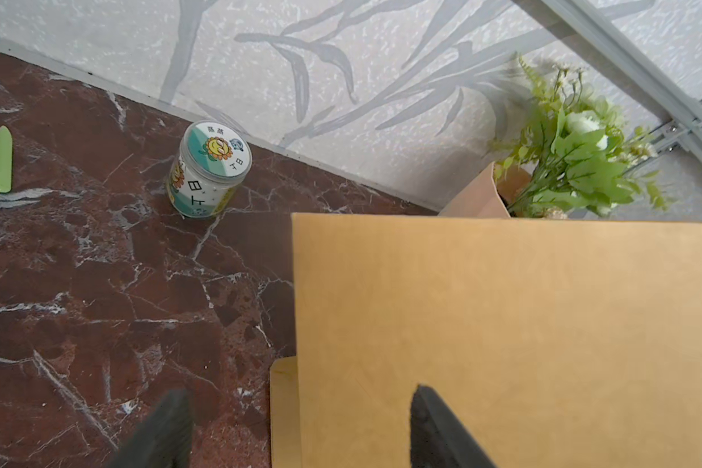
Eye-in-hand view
Given the gripper's current pointing direction, how far ahead of the fingertips is the small labelled jar? (Unit: inches)
Answer: 13.0 inches
Does the direction the gripper faces take it within 2 inches of the small labelled jar? Return a boolean.
Answer: false
